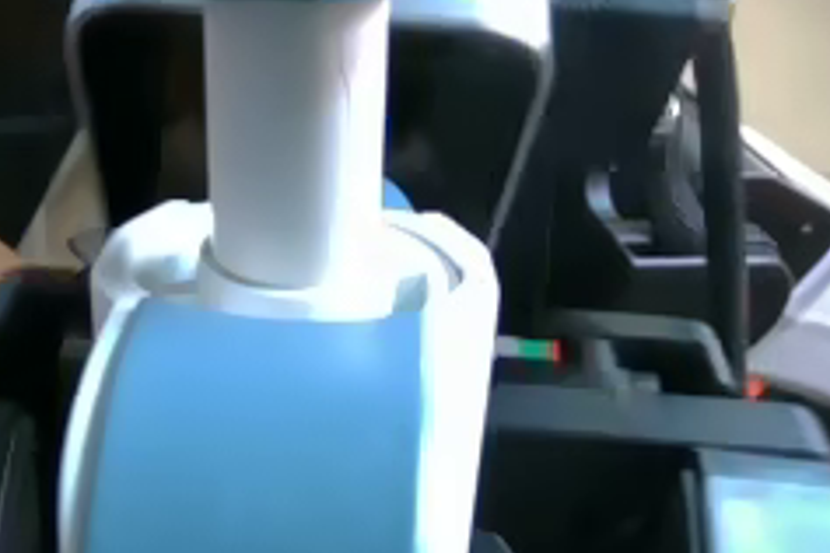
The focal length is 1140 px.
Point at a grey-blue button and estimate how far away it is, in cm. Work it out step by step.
Location: (253, 453)
Edge pixels: (85, 485), (414, 501)
Size in pixels = √((414 − 85)² + (501 − 485)²) = 329 px
Actual size ≈ 1.9 cm
Depth = focal length × actual size ÷ size in pixels = 1140 × 1.9 ÷ 329 = 6.6 cm
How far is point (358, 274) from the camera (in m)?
0.075
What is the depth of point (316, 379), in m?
0.071
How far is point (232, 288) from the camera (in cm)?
7.4
